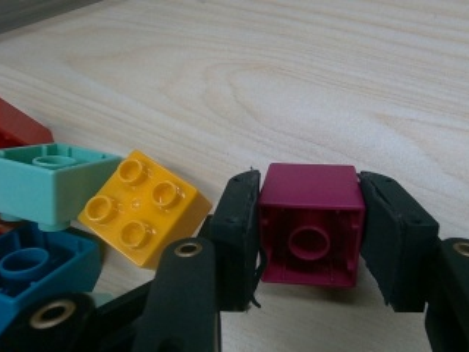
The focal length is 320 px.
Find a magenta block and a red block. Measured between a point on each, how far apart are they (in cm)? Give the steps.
Magenta block: at (311, 204), depth ≈ 8.3 cm
Red block: at (5, 128), depth ≈ 11.7 cm
Offset across the image ≈ 11.3 cm
Depth offset = 11.7 - 8.3 = 3.4 cm
Straight-line distance = sqrt(offset across the image^2 + depth offset^2) = sqrt(11.3^2 + 3.4^2) = 11.8 cm
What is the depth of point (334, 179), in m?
0.09
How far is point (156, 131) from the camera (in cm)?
14.3
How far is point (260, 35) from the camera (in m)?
0.16
